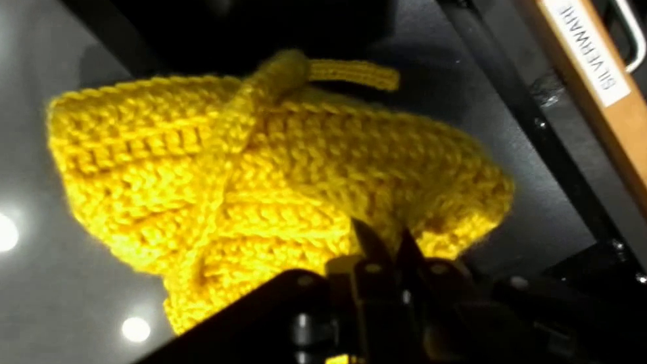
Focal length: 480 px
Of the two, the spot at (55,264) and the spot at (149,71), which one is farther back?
spot at (55,264)

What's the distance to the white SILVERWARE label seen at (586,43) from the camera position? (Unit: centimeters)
24.6

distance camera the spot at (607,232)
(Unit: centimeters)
32.2

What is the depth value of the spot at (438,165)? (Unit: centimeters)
17.1

